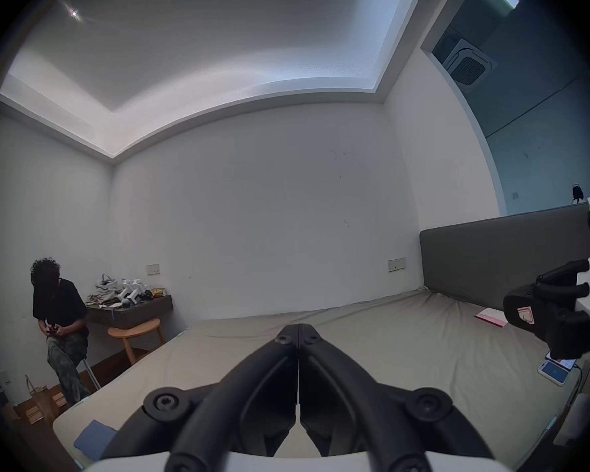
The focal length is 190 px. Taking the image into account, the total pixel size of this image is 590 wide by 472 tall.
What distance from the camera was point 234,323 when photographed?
1288 millimetres

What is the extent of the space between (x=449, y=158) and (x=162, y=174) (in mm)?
2453

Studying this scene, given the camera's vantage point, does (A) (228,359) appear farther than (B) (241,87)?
No

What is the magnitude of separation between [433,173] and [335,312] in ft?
4.264

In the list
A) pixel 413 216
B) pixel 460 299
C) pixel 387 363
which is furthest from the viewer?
pixel 413 216

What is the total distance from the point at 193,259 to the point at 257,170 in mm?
922

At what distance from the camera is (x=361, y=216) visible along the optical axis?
1.448m

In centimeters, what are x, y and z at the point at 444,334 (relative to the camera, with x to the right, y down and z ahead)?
(71.6, 46.1, 62.3)

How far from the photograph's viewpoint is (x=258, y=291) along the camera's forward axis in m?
1.422

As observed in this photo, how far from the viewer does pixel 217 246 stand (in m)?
1.457

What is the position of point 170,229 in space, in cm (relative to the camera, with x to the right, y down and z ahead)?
(-114.4, -6.7, 148.1)

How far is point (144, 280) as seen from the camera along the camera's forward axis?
4.769 feet

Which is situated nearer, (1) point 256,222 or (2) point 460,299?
(2) point 460,299

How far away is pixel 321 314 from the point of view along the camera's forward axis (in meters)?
1.288

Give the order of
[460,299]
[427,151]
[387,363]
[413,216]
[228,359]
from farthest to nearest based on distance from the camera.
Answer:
[413,216] > [427,151] > [460,299] > [228,359] > [387,363]

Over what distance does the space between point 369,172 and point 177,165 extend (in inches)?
69.96

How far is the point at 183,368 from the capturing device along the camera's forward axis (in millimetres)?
663

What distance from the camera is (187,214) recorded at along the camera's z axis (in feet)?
4.876

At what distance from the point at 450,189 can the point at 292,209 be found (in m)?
1.200

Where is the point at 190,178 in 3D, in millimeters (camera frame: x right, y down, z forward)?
(-954, -535, 1512)

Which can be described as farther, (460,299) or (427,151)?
(427,151)

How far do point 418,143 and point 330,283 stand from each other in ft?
4.523

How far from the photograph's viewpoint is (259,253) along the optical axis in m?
1.444
